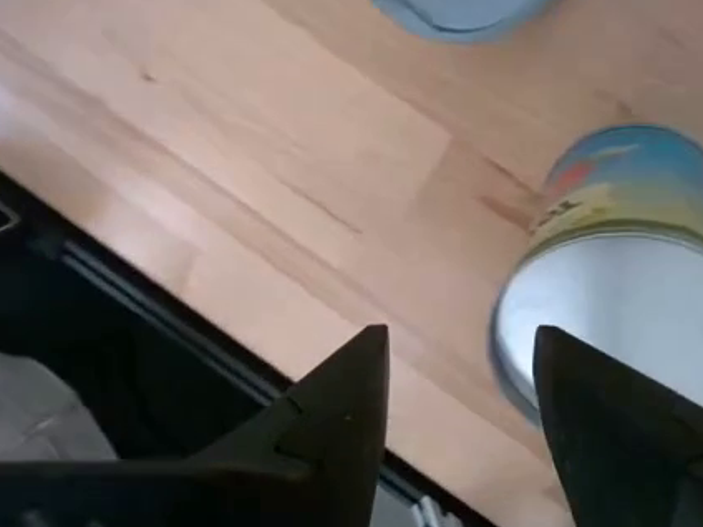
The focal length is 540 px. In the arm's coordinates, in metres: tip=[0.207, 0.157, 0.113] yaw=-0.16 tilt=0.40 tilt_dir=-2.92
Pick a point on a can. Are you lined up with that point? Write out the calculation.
Can: at (627, 277)
Where the gripper would land: (501, 282)
Error right in the image ≈ 0.028 m
Error up in the image ≈ 0.008 m
Image right, in the arm's axes = (cos(yaw), sin(yaw)) = (cos(-0.16), sin(-0.16)) = (0.987, -0.159)
Image up, in the arm's axes = (-sin(yaw), cos(yaw)) = (0.159, 0.987)
Move = error right × image right + error up × image up = 0.028 × (0.987, -0.159) + 0.008 × (0.159, 0.987) = (0.029, 0.003) m
New position = tip + move = (0.207, 0.157) + (0.029, 0.003) = (0.236, 0.160) m
Length of the move = √(0.029² + 0.003²) = 0.029 m
Lined up (within 0.02 m)? 0.029 ≥ 0.02, so no
